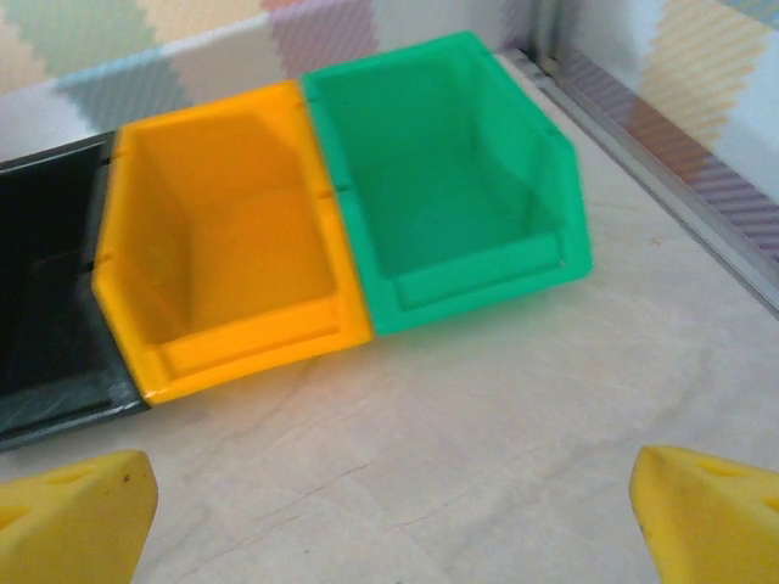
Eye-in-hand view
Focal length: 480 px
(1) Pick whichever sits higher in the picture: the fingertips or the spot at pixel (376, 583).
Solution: The fingertips
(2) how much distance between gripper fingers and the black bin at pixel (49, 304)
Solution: 33.8 cm
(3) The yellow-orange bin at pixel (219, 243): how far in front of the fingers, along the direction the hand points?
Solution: 25.3 cm
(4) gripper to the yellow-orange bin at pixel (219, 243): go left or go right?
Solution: Left
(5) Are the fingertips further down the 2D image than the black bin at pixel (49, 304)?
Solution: Yes
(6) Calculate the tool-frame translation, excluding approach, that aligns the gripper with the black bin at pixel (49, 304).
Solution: Left 23.8 cm, then down 8.1 cm
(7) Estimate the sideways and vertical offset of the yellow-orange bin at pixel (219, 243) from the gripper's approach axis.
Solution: Left 12.0 cm, then down 4.6 cm
